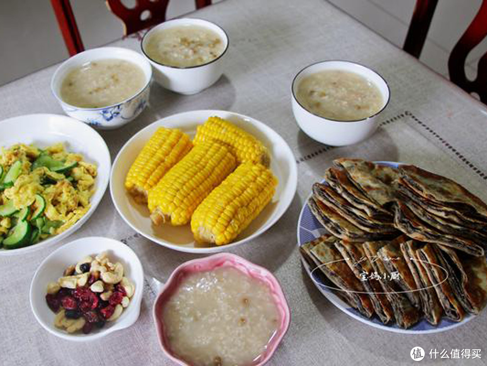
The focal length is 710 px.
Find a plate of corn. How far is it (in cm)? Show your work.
Pixel: (203, 180)
Edge pixels: (110, 189), (296, 171)
Span in the image = sqrt((296 - 110)**2 + (189 - 171)**2) = 187 px
Real span ~ 20.0 cm
Depth = focal length * real span / span in the image = 710 * 20.0 / 187 = 75.9 cm
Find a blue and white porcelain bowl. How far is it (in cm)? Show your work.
Pixel: (108, 111)
Edge pixels: (50, 82), (148, 96)
Span in the image = sqrt((148 - 50)**2 + (96 - 82)**2) = 99 px
Real span ~ 11.6 cm
Depth = focal length * real span / span in the image = 710 * 11.6 / 99 = 83.2 cm
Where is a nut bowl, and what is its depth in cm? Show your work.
Pixel: (72, 257)
Edge pixels: (30, 301), (141, 266)
Span in the image = sqrt((141 - 30)**2 + (301 - 266)**2) = 116 px
Real span ~ 11.2 cm
Depth = focal length * real span / span in the image = 710 * 11.2 / 116 = 68.6 cm
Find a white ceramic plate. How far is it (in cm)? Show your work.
Pixel: (184, 232)
Edge pixels: (111, 196), (296, 167)
Span in the image = sqrt((296 - 111)**2 + (196 - 167)**2) = 187 px
Real span ~ 20.2 cm
Depth = focal length * real span / span in the image = 710 * 20.2 / 187 = 76.7 cm
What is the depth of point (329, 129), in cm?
79.2
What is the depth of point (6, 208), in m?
0.750
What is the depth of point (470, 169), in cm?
81.5
